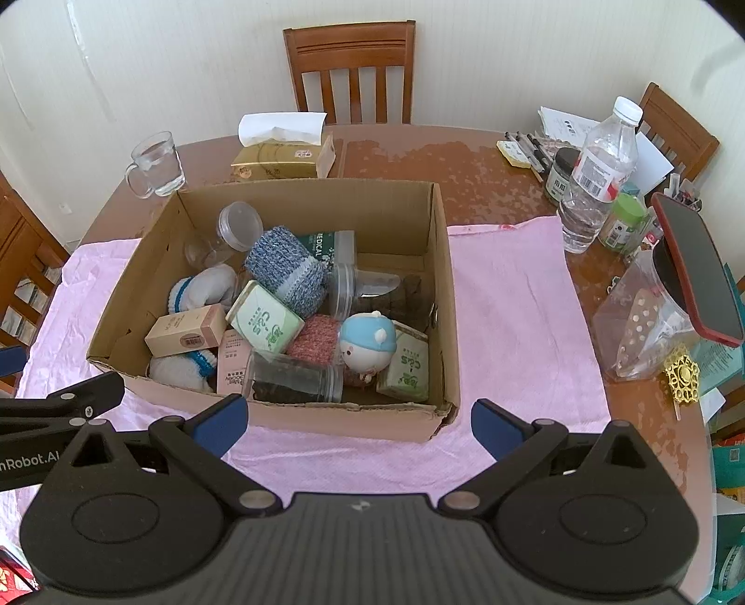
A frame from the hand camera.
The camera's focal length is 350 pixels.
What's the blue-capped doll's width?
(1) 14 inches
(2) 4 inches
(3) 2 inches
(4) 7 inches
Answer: 3
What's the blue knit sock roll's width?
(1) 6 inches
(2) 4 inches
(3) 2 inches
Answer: 3
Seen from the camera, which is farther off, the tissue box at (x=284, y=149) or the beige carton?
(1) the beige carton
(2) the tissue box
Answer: 2
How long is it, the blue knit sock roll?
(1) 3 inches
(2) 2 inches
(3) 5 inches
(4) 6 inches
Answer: 1
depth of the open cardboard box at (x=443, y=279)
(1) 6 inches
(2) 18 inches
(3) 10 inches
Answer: 3
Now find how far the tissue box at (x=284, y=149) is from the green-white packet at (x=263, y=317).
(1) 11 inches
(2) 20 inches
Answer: 1
